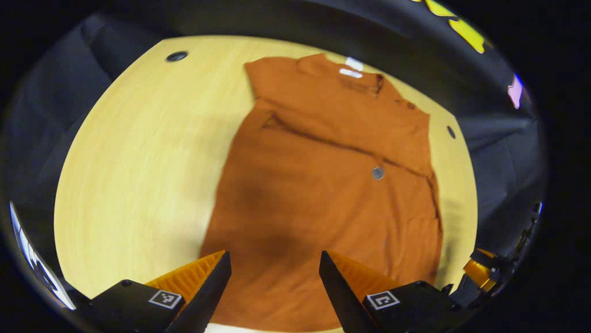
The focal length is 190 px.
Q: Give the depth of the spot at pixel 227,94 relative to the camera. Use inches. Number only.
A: 10.8
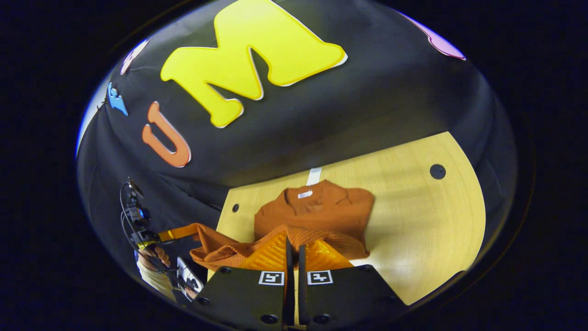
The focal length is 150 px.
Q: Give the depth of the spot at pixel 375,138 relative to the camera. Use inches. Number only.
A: 14.7
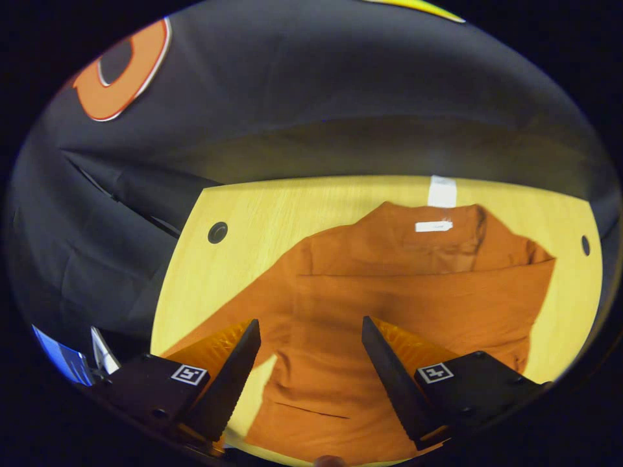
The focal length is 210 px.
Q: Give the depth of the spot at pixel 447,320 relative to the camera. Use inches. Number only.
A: 8.1
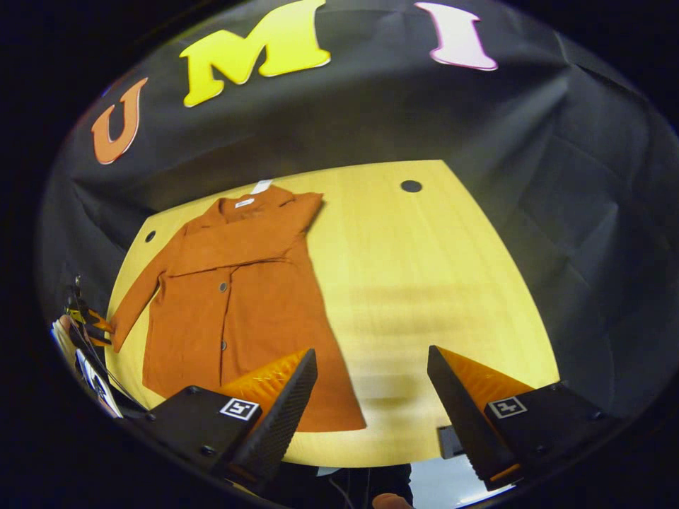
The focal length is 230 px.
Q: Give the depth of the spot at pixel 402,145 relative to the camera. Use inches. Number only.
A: 21.7
